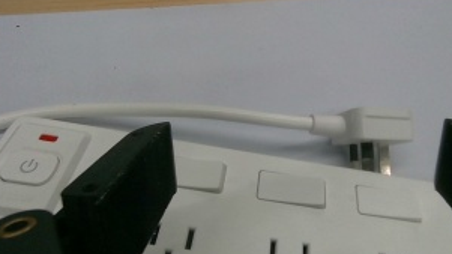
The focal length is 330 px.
- the power button @ (29, 167) ↔ the power strip @ (281, 227) distance: 3.9 inches.
- the power button physical width: 0.7 inches.
